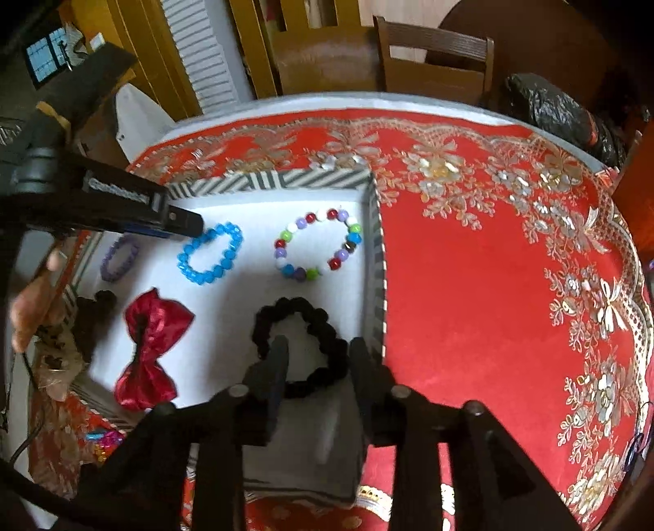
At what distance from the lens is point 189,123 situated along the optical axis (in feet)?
1.37

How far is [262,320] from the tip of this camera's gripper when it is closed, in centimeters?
5.2

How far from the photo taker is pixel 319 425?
133mm

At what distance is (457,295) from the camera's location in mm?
165

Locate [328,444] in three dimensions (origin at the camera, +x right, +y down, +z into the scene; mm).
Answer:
(8, 100, 127)

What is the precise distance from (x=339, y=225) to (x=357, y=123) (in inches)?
8.03

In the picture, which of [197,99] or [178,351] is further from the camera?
[197,99]

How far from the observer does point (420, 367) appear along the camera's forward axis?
14.5 cm

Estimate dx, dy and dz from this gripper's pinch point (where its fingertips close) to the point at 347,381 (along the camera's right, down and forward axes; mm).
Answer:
(18, 27, 16)

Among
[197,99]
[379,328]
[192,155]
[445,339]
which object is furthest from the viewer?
[197,99]

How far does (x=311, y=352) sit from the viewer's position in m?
0.16

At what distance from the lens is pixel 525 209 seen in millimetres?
196

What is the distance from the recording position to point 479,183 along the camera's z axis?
219mm

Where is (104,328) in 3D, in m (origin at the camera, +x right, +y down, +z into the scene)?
(-0.220, 0.051, 0.188)

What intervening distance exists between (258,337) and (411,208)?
17.0 cm

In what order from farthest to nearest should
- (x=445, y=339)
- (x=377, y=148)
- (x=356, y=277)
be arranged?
(x=377, y=148)
(x=356, y=277)
(x=445, y=339)

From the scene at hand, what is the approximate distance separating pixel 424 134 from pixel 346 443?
35.2cm

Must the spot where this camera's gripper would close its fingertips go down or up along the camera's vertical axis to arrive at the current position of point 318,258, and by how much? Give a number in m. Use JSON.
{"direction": "up", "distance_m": 0.052}

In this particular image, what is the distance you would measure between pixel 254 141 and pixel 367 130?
159mm

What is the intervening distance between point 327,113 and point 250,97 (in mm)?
858

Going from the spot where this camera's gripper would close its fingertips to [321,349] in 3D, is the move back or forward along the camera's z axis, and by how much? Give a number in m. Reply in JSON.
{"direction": "forward", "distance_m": 0.026}

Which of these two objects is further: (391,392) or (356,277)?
(356,277)

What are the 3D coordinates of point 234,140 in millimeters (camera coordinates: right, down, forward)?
(-124, -210, 324)

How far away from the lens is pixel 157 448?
1.93 inches

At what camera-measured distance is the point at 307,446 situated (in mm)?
128

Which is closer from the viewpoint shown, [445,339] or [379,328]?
[379,328]
